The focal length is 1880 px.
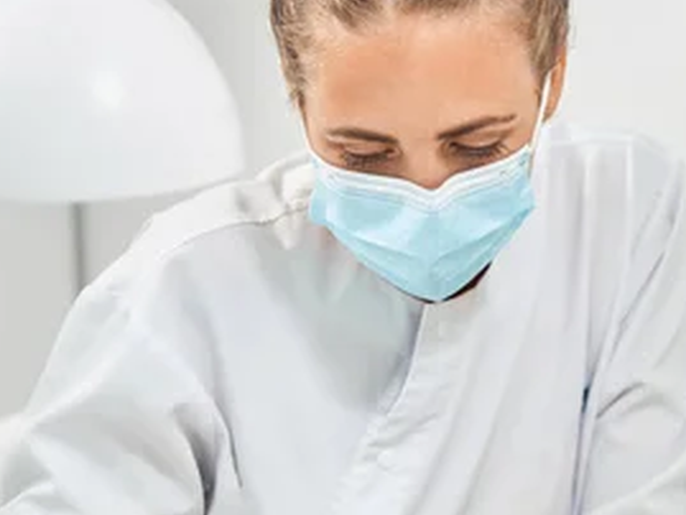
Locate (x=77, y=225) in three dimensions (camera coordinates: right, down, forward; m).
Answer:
(-0.36, -0.04, 2.60)

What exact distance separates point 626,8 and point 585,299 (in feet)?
1.43

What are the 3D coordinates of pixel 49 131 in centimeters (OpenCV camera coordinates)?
(-27, -12, 176)

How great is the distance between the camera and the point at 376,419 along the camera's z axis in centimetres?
146

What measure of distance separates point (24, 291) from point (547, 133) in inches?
46.3

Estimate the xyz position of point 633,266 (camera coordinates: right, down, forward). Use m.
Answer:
(0.24, 0.01, 1.51)

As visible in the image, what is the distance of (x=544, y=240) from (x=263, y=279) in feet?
0.76

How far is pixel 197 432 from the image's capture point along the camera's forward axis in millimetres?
1419

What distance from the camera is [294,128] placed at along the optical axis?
2240 mm

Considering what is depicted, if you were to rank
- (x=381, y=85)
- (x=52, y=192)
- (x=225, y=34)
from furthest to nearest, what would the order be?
1. (x=225, y=34)
2. (x=52, y=192)
3. (x=381, y=85)

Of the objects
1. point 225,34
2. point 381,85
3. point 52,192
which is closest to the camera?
point 381,85

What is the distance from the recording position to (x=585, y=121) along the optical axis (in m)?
1.88

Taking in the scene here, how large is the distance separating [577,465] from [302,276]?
0.27 m

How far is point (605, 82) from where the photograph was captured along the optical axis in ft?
6.11

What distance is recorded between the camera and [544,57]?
1.41m

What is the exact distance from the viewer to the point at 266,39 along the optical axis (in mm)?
2292

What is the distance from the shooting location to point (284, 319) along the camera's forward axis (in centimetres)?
146

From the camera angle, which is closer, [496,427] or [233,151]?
[496,427]

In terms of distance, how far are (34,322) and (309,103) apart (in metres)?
1.27

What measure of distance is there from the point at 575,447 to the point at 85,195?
0.55 metres

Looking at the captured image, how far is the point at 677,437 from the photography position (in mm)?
1454

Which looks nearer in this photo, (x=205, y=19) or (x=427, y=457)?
(x=427, y=457)

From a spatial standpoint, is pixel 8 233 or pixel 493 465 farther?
pixel 8 233
